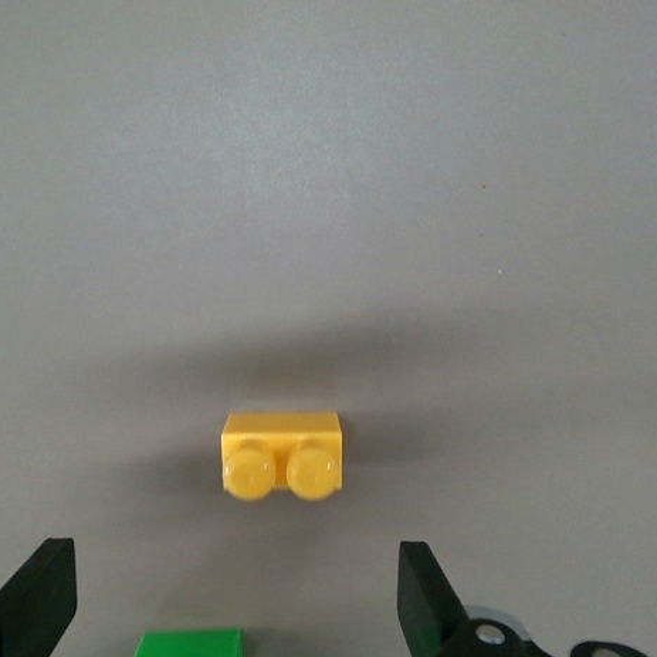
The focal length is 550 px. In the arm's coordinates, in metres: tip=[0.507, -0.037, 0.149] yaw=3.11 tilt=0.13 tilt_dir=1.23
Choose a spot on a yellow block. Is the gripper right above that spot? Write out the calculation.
Yellow block: pixel (274, 450)
Going straight down, the gripper lands at: (266, 397)
Error right in the image ~ 0.006 m
Error up in the image ~ -0.016 m
Image right, in the arm's axes = (cos(yaw), sin(yaw)) = (cos(3.11), sin(3.11)) = (-1.000, 0.032)
Image up, in the arm's axes = (-sin(yaw), cos(yaw)) = (-0.032, -1.000)
Move = error right * image right + error up * image up = 0.006 * (-1.000, 0.032) + (-0.016) * (-0.032, -1.000) = (-0.005, 0.016) m
Goal = tip + move = (0.507, -0.037) + (-0.005, 0.016) = (0.502, -0.021) m
Length of the move = sqrt((-0.005)**2 + 0.016**2) = 0.017 m
Lined up (within 0.02 m)? 0.017 < 0.02, so yes
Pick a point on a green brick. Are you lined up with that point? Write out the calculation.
Green brick: pixel (170, 656)
Going straight down, the gripper lands at: (266, 397)
Error right in the image ~ -0.060 m
Error up in the image ~ -0.153 m
Image right, in the arm's axes = (cos(yaw), sin(yaw)) = (cos(3.11), sin(3.11)) = (-1.000, 0.032)
Image up, in the arm's axes = (-sin(yaw), cos(yaw)) = (-0.032, -1.000)
Move = error right * image right + error up * image up = -0.060 * (-1.000, 0.032) + (-0.153) * (-0.032, -1.000) = (0.065, 0.151) m
Goal = tip + move = (0.507, -0.037) + (0.065, 0.151) = (0.572, 0.114) m
Length of the move = sqrt(0.065**2 + 0.151**2) = 0.164 m
Lined up (within 0.02 m)? 0.164 >= 0.02, so no
